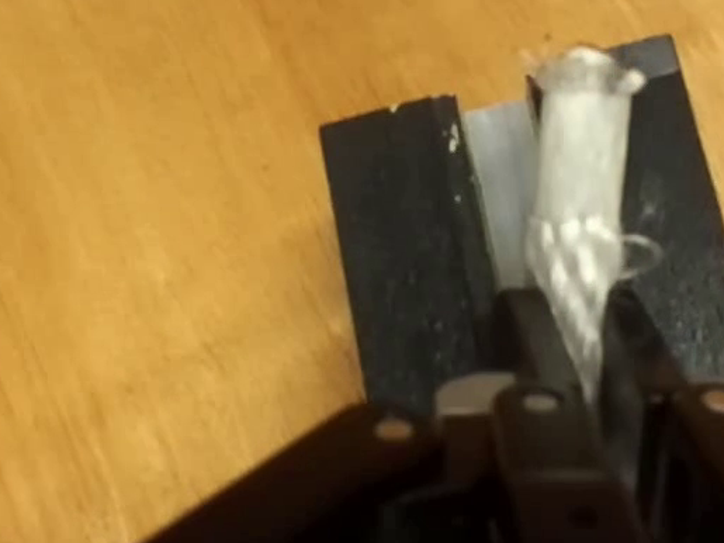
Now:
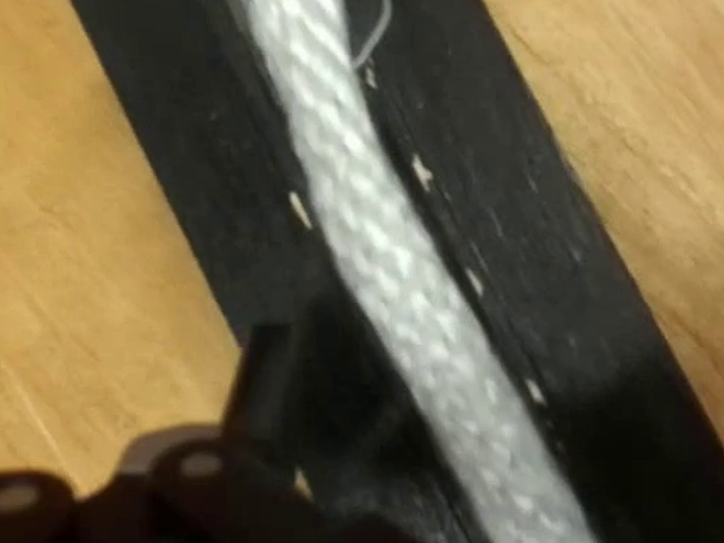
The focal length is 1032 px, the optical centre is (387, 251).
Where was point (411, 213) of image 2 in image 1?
hidden
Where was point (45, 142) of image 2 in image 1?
[224, 280]
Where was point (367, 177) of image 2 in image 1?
hidden
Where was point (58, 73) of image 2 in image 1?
[258, 218]
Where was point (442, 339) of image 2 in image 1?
out of view
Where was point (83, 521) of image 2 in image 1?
on the gripper
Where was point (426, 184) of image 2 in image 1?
hidden
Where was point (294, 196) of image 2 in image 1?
hidden
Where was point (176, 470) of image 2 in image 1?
on the gripper
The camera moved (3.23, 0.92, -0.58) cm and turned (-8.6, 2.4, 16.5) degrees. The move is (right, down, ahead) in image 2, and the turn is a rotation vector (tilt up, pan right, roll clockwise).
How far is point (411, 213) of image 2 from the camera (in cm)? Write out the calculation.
Same point in image 1: hidden, so can't triangulate
Estimated depth ≈ 17.9 cm
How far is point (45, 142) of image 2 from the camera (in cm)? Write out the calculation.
Same point in image 1: (224, 280)
Lens distortion: small
Without the rotation = (224, 280) rotated by (8.6, -2.4, -16.5) degrees = (172, 178)
Disparity in x = 172 - 45 = 127 px
Pixels from centre = 172 - 387 = -215 px
Depth = (focal length × move right - pixels from centre × move ahead) / disparity = (1032 × 3.23 - (-215) × (-0.58)) / 127 = (3333.36 - 124.7) / 127 = 3208.66 / 127 = 25.3 cm
